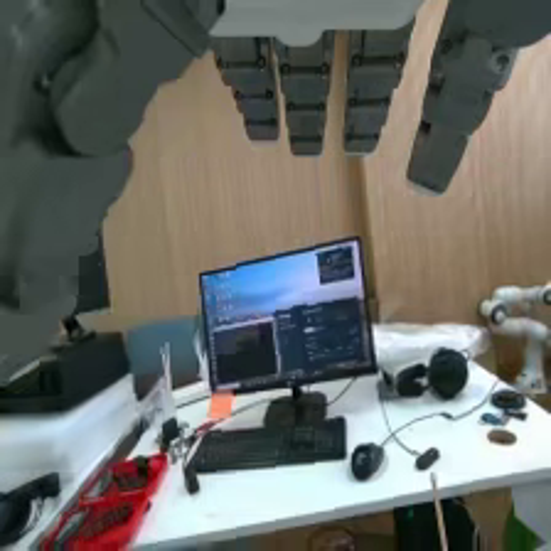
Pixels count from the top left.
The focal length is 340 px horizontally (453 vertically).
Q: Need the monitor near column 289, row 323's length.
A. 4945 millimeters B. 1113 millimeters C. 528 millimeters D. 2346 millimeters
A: C.
